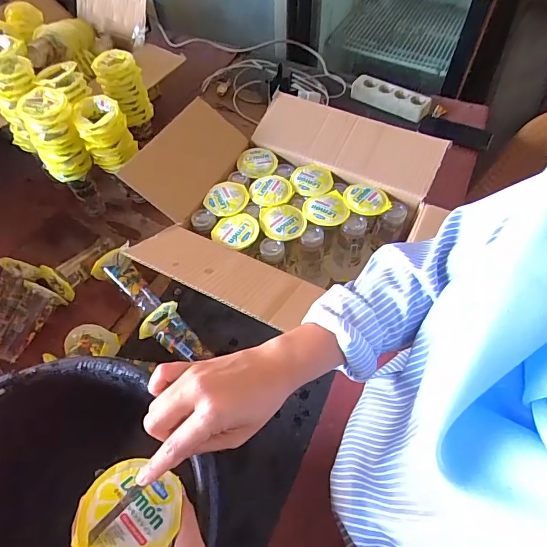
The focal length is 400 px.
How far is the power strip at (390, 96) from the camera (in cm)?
102.9
